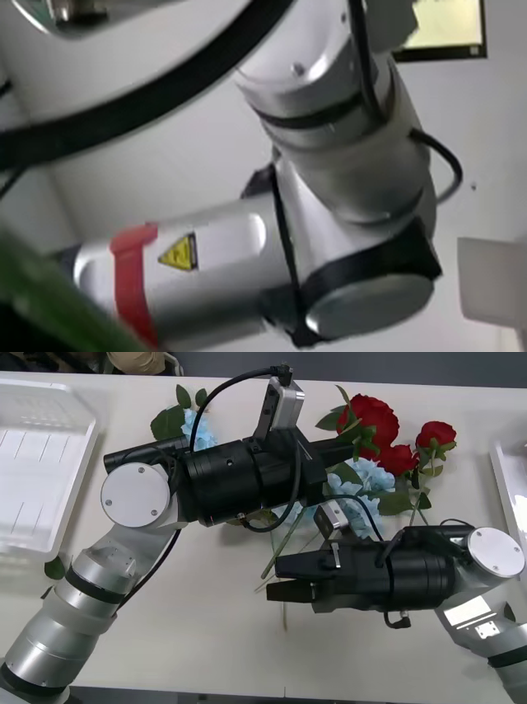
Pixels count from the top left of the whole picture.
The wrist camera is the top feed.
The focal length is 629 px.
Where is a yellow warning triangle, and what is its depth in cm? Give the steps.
Location: (175, 252)
Edge pixels: (166, 251), (196, 251)
Size in pixels = 196 − 166 = 30 px
Physical size ≈ 2.0 cm
Depth = focal length × physical size / size in pixels = 629 × 2.0 / 30 = 41.9 cm
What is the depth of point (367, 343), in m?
3.36
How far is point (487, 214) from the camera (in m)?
2.90
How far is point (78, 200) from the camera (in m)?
3.10
